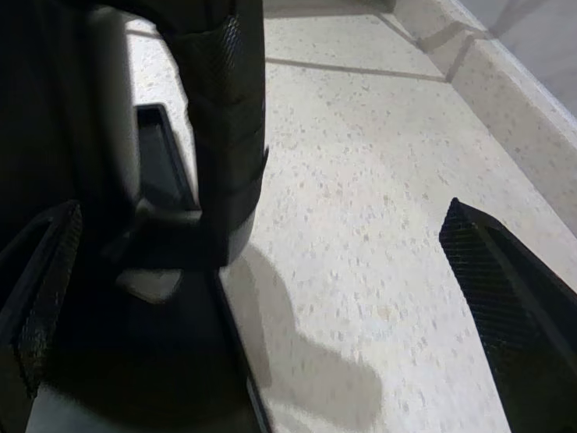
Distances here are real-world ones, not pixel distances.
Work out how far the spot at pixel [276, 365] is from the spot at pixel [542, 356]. 0.177 m
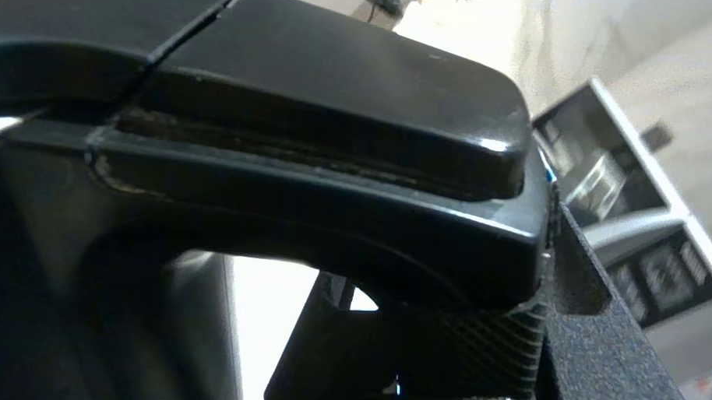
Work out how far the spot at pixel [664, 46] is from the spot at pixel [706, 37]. 0.115 m
